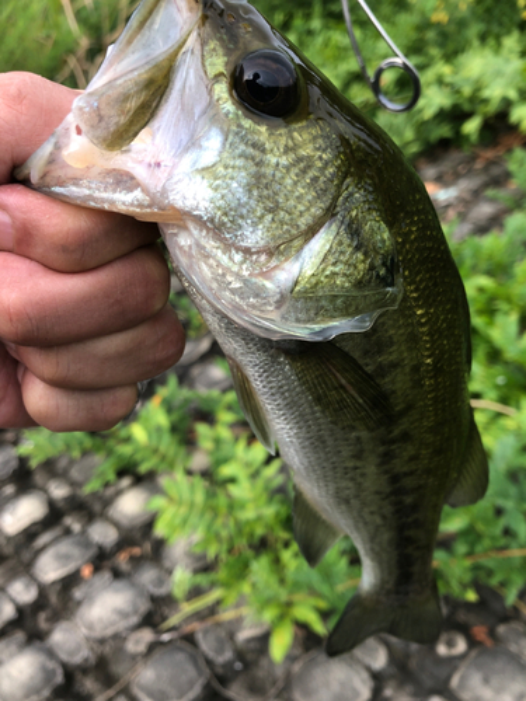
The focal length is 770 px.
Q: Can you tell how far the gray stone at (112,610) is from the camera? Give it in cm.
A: roughly 73.8 centimetres
